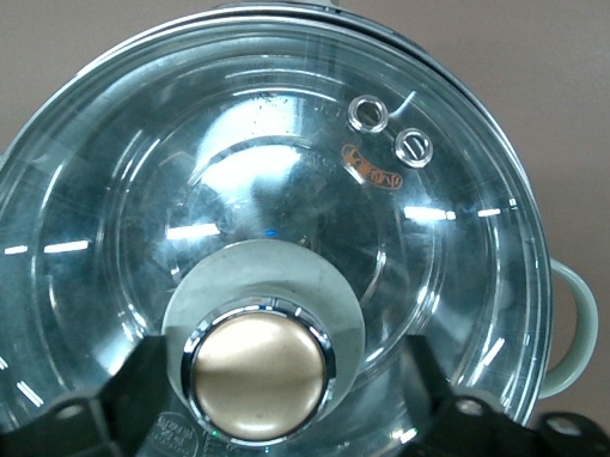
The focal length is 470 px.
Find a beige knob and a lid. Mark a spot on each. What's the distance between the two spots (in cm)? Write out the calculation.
Beige knob: pixel (261, 377), depth ≈ 13.3 cm
Lid: pixel (287, 183), depth ≈ 19.2 cm
Difference in the image plane ≈ 5.5 cm
Depth difference = 19.2 - 13.3 = 5.9 cm
Straight-line distance = √(difference in the image plane² + depth difference²) = √(5.5² + 5.9²) = 8.1 cm
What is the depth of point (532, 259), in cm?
18.9
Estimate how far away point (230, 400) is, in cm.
13.2
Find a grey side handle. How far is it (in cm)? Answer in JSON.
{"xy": [586, 322], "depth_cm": 22.1}
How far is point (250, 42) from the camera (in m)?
0.172
